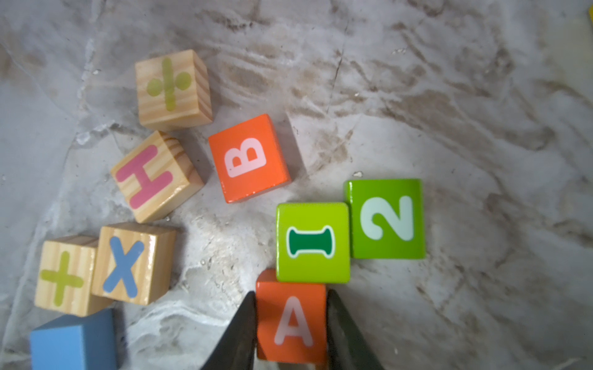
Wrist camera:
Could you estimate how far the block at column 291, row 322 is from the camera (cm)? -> 8.4 cm
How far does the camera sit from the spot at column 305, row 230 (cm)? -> 8.2 cm
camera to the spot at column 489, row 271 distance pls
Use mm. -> 91 mm
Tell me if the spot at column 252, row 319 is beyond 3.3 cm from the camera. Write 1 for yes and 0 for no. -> 1
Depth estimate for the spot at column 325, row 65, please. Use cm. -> 10.4 cm
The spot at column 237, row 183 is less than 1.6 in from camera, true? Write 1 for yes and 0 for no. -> 0
